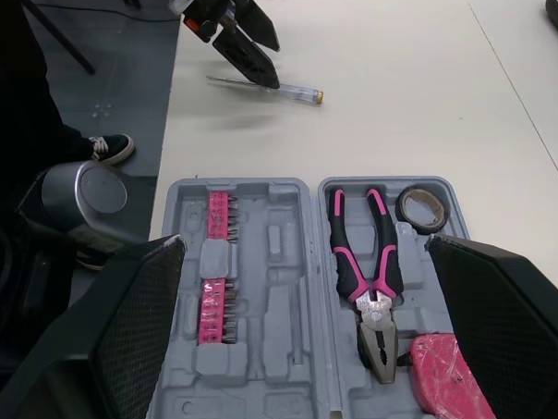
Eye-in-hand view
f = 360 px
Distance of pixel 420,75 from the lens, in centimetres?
42.3 cm
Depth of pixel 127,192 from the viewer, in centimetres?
44.0 cm
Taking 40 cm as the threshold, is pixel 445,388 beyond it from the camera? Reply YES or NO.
NO
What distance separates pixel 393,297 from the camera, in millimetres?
266 mm
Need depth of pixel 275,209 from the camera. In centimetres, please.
31.1 cm
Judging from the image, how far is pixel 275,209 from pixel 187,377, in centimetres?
14.5 cm
